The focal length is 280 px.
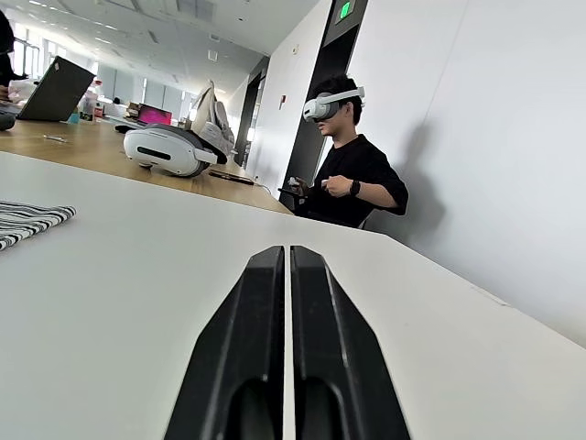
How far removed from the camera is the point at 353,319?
6.3cm

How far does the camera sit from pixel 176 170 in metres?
0.757

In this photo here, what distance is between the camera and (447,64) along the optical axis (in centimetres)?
111.9

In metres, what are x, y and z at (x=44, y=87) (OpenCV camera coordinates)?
(-0.894, -0.533, 0.993)

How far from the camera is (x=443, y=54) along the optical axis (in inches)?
45.20

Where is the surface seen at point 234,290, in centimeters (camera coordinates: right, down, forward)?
(-1.4, 1.4, 6.9)

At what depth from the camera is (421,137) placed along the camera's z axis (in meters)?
1.183

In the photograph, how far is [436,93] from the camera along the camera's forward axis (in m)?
1.150

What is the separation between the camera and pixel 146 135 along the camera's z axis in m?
0.713

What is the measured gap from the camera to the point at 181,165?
753mm

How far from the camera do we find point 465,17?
42.10 inches

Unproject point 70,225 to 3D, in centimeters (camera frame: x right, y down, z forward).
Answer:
(-24.1, -1.0, 30.3)
